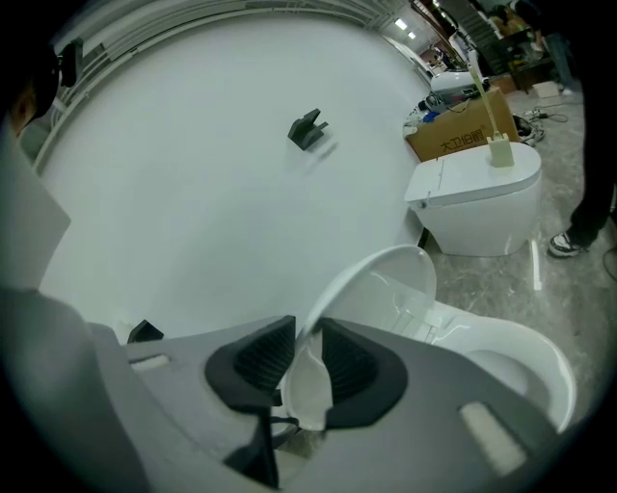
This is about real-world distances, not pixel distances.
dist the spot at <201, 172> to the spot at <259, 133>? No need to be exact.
12 in.
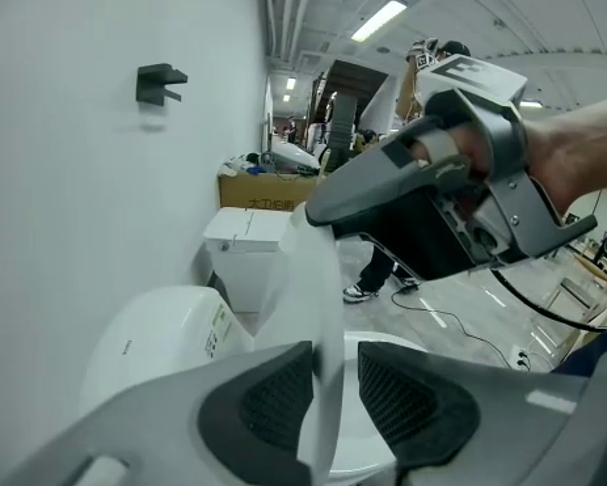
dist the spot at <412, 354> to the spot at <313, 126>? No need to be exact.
210 in.
